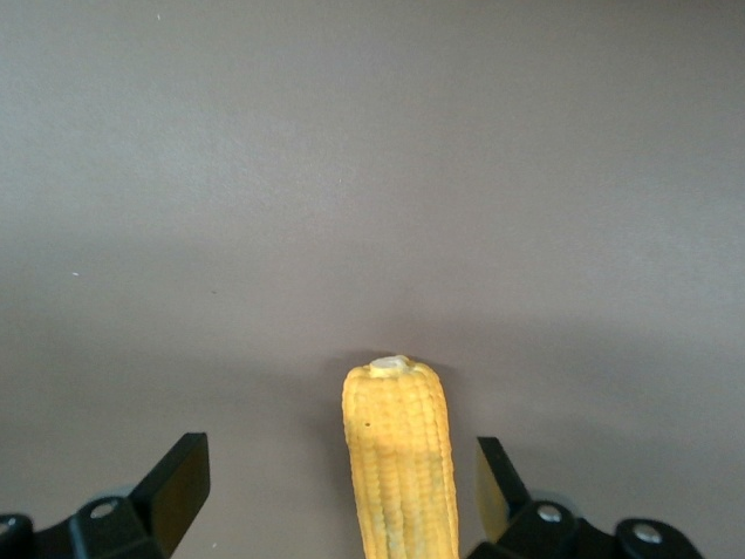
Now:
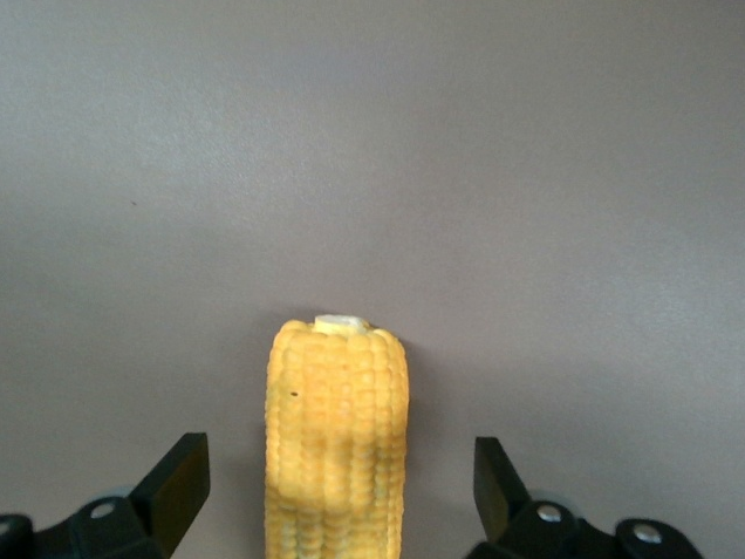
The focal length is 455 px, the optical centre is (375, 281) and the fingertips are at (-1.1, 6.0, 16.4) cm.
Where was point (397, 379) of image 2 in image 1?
[437, 400]
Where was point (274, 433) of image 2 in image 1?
[356, 453]
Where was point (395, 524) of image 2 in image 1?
[451, 501]
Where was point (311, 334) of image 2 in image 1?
[371, 379]
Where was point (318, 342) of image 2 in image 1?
[378, 386]
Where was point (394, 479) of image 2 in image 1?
[445, 471]
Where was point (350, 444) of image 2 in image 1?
[411, 453]
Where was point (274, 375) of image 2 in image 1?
[350, 412]
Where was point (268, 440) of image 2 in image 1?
[352, 458]
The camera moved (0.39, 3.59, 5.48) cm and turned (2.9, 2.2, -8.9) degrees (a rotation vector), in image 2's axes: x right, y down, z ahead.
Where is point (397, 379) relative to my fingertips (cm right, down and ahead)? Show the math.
Match in image 1: (437, 400)
Lens distortion: small
With the camera's turn undone = (437, 400) rotated by (-2.9, -2.2, 8.9) degrees = (399, 431)
Shift in y = 431 − 379 = 52 px
Pixels from centre = 431 − 281 = 150 px
Depth = (focal length × move down − pixels from centre × move ahead) / shift = (455 × 3.59 − 150 × 5.48) / 52 = (1633.45 − 822) / 52 = 811.45 / 52 = 15.6 cm
Right of the camera = (x − centre x) × depth / focal length = (397 − 375) × 15.6 / 455 = 0.8 cm
Down from the camera = (y − centre y) × depth / focal length = (379 − 281) × 15.6 / 455 = 3.4 cm
Offset = (right, down, depth) − fingertips = (0.8, 3.4, 15.6) − (-1.1, 6.0, 16.4) = (1.9, -2.6, -0.8) cm
Between the fingers? no
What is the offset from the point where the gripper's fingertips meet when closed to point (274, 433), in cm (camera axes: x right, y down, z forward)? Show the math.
Match in image 1: (356, 453)
Lens distortion: small
With the camera's turn undone = (356, 453) rotated by (-2.9, -2.2, 8.9) degrees = (309, 474)
Shift in y = 474 − 433 = 41 px
Pixels from centre = 474 − 281 = 193 px
Depth = (focal length × move down − pixels from centre × move ahead) / shift = (455 × 3.59 − 193 × 5.48) / 41 = (1633.45 − 1057.64) / 41 = 575.81 / 41 = 14.0 cm
Right of the camera = (x − centre x) × depth / focal length = (274 − 375) × 14.0 / 455 = -3.1 cm
Down from the camera = (y − centre y) × depth / focal length = (433 − 281) × 14.0 / 455 = 4.7 cm
Offset = (right, down, depth) − fingertips = (-3.1, 4.7, 14.0) − (-1.1, 6.0, 16.4) = (-2.0, -1.3, -2.4) cm
Between the fingers? maybe
